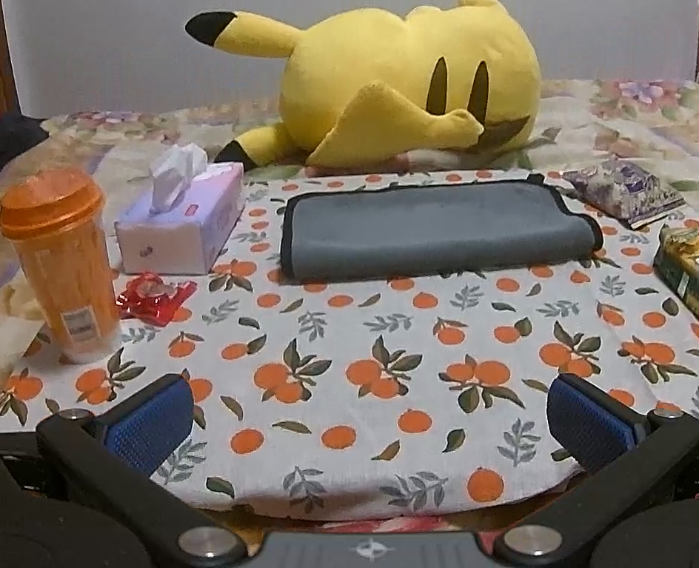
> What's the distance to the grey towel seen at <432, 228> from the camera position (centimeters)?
52.7
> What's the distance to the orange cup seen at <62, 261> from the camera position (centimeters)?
35.0
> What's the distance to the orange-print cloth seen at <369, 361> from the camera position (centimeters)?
39.2
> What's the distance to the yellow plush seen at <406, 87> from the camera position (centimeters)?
72.1
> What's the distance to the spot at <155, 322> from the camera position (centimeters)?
43.9
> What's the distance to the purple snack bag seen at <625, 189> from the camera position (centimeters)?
56.3
